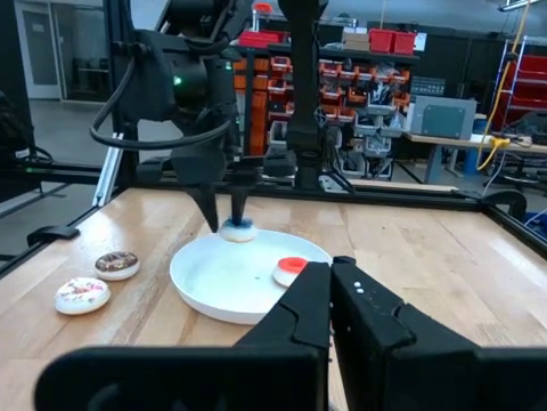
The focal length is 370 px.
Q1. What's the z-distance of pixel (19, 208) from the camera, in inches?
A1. Close to 90.8 in.

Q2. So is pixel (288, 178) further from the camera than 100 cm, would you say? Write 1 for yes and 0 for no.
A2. 0

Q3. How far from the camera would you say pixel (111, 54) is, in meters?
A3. Looks like 0.632 m.

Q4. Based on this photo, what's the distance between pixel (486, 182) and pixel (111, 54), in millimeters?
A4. approx 3251 mm

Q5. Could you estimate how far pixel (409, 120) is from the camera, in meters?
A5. It's roughly 2.055 m from the lens.

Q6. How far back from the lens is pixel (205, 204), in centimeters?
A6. I'd estimate 43.9 cm.

